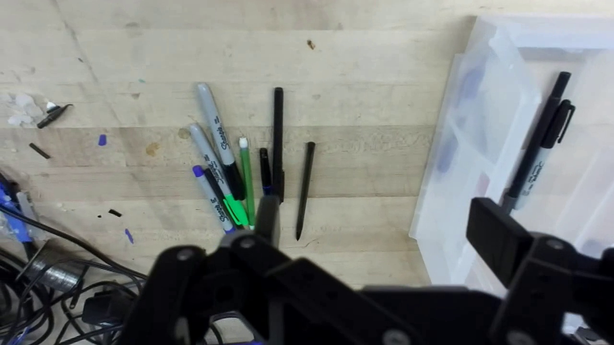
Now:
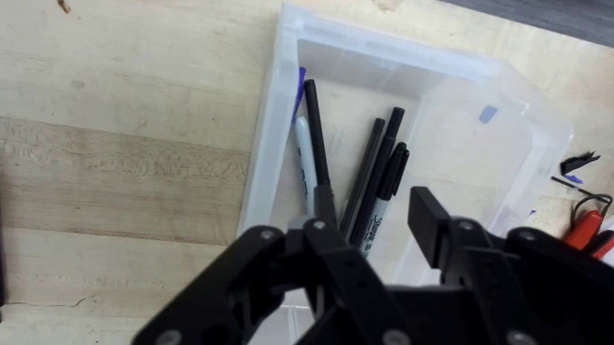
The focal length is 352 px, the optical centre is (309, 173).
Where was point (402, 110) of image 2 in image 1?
[568, 74]
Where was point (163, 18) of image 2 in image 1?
[377, 39]
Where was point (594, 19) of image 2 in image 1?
out of view
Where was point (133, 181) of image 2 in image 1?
[348, 157]
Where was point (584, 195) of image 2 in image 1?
out of view
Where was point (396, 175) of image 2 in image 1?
[561, 126]
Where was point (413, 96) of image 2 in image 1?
[579, 60]
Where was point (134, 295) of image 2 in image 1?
[344, 237]
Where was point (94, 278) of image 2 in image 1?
[318, 227]
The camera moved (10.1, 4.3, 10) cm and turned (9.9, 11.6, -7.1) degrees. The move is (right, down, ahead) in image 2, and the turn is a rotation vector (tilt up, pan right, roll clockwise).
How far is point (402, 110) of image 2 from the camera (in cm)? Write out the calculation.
Match in image 1: (568, 74)
Lens distortion: small
Corrected for the turn = (568, 74) rotated by (-9.9, -11.6, 7.1) degrees = (472, 169)
Shift in x = 472 − 402 = 70 px
Pixels from centre = 472 − 309 = 163 px
Depth = (focal length × move right − pixels from centre × move ahead) / shift = (352 × 10.1 − 163 × 10) / 70 = (3555.2 − 1630) / 70 = 1925.2 / 70 = 27.5 cm
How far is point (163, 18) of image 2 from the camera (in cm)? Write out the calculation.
Match in image 1: (377, 39)
Lens distortion: small
Corrected for the turn = (377, 39) rotated by (-9.9, -11.6, 7.1) degrees = (315, 111)
Shift in x = 315 − 163 = 152 px
Pixels from centre = 315 − 309 = 6 px
Depth = (focal length × move right − pixels from centre × move ahead) / shift = (352 × 10.1 − 6 × 10) / 152 = (3555.2 − 60) / 152 = 3495.2 / 152 = 23.0 cm
